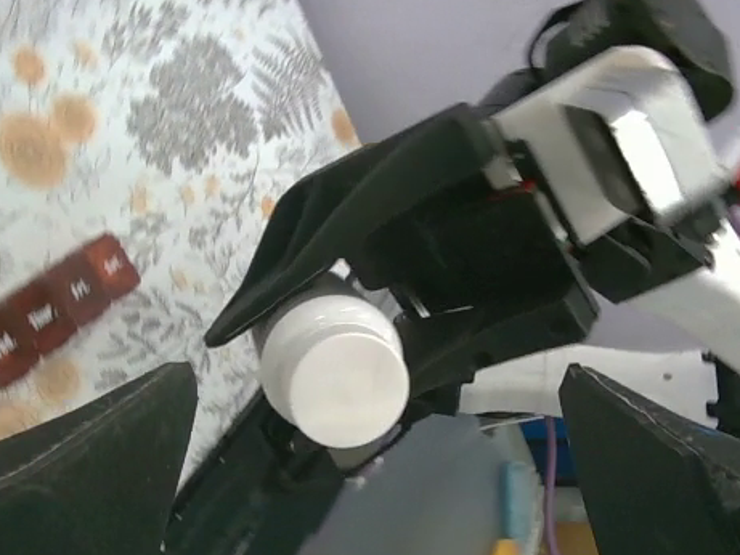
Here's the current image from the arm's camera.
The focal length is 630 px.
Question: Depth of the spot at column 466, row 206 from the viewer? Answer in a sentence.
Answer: The camera's distance to the spot at column 466, row 206 comes out to 0.242 m.

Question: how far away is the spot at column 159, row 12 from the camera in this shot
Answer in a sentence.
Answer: From where the picture was taken, the spot at column 159, row 12 is about 0.501 m away.

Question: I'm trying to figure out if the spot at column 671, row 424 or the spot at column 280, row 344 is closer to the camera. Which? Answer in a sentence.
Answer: Weighing the spot at column 671, row 424 against the spot at column 280, row 344 for camera distance, the nearer is the spot at column 671, row 424.

